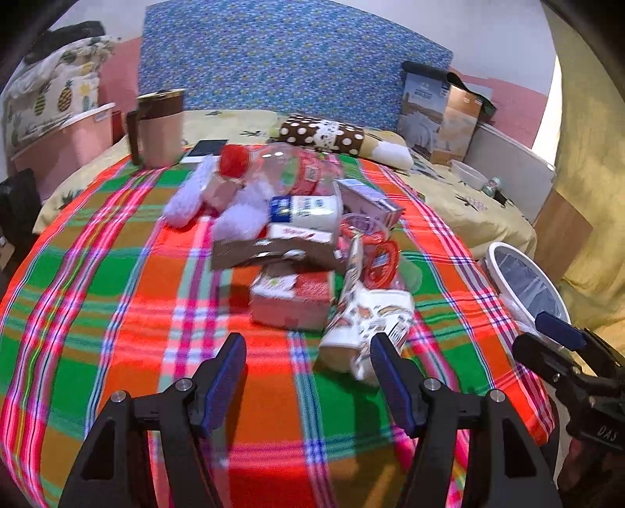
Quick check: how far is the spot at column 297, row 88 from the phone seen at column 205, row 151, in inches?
43.1
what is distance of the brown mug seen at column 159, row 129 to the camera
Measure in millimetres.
269
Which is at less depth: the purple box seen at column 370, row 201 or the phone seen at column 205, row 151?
purple box
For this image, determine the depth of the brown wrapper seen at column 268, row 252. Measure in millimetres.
144
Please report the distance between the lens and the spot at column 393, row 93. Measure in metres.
1.126
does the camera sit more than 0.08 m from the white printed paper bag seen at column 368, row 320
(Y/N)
Y
